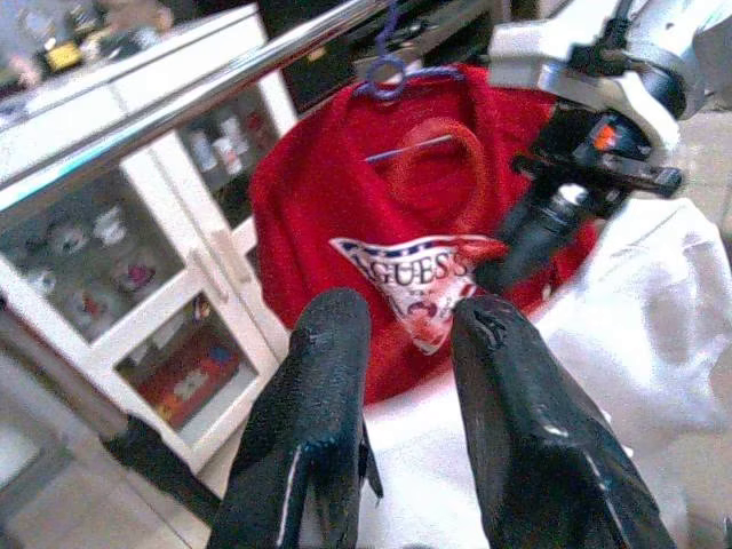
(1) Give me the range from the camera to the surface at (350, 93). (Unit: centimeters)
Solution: Around 47.7 cm.
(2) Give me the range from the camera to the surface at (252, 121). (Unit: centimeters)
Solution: Around 105.7 cm.
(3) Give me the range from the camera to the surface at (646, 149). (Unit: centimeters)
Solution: Around 24.5 cm.
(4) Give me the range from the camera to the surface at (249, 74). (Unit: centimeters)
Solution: Around 34.1 cm.
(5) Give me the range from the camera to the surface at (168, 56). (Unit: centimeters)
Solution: Around 85.1 cm.
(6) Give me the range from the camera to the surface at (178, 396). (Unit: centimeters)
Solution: Around 111.7 cm.
